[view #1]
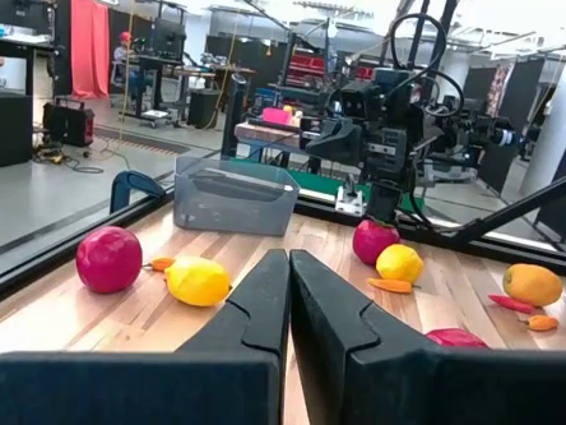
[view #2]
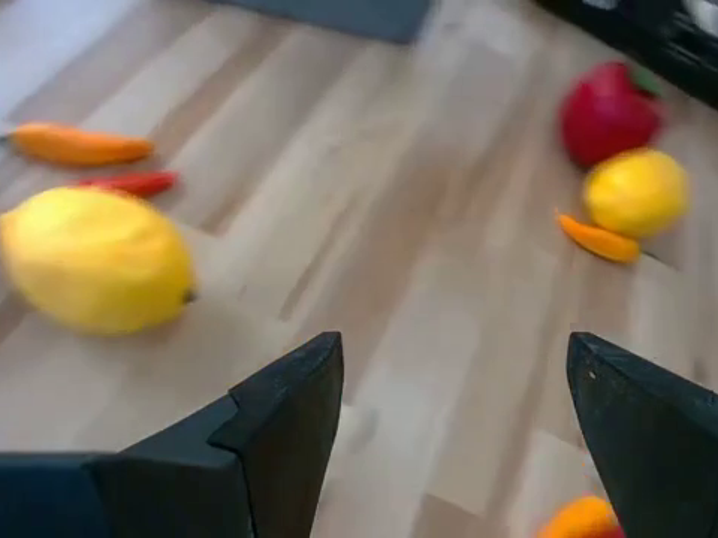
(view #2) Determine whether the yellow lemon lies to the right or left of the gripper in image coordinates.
Left

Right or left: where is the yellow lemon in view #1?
Left

